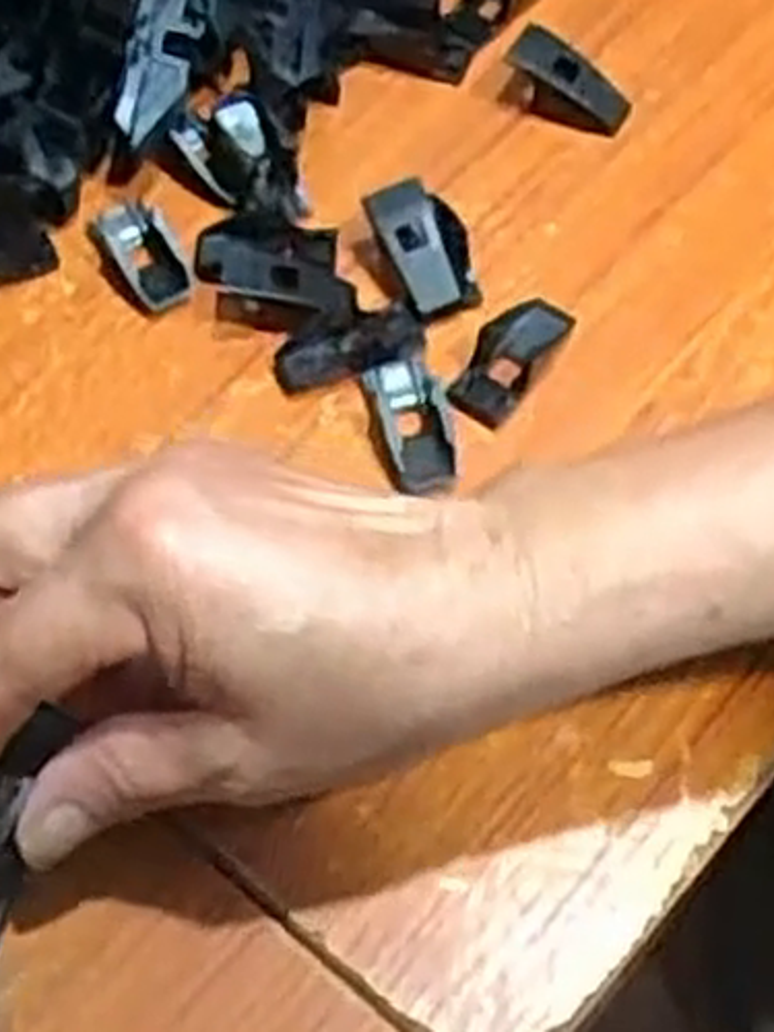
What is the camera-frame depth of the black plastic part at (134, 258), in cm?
45.3
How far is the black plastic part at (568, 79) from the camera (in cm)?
47.2
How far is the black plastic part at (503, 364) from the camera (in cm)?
43.0
